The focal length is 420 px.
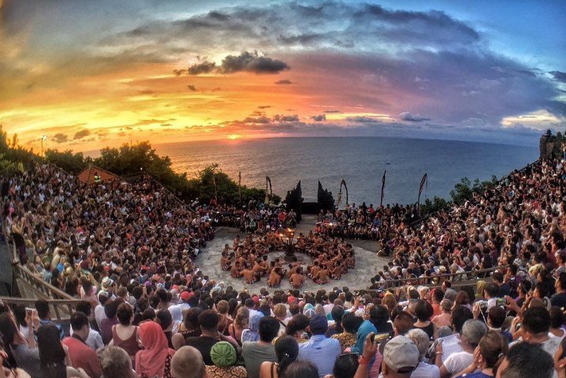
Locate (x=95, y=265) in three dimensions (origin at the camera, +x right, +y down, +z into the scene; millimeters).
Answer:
(-5123, 2097, 11444)

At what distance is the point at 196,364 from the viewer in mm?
3056

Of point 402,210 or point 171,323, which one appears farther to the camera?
point 402,210

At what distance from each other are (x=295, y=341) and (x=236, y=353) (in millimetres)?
648

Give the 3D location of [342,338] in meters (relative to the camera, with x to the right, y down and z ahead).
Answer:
(0.68, 1.71, 4.81)

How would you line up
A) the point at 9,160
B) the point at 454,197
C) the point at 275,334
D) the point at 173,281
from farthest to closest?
the point at 454,197 → the point at 9,160 → the point at 173,281 → the point at 275,334

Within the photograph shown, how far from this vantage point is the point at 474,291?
9.41 m

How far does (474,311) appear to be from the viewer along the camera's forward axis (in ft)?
18.3

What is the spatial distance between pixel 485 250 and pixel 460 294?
6.64m

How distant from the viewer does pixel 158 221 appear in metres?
21.1

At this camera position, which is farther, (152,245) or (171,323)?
(152,245)

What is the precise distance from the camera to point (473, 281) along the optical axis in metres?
10.4

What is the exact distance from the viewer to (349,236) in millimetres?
22005

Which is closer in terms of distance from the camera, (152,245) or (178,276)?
(178,276)

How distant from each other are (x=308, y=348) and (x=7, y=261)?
8.49m

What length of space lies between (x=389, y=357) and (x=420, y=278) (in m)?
7.88

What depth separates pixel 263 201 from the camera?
35.8 meters

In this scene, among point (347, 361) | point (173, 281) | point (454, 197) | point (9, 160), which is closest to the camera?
point (347, 361)

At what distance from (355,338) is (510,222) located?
11.4 metres

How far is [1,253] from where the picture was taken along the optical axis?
9.91 m

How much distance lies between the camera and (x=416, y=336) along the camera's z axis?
12.9ft

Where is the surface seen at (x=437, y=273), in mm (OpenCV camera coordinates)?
(4256, 2339, 11542)

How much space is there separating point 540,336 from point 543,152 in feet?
92.6
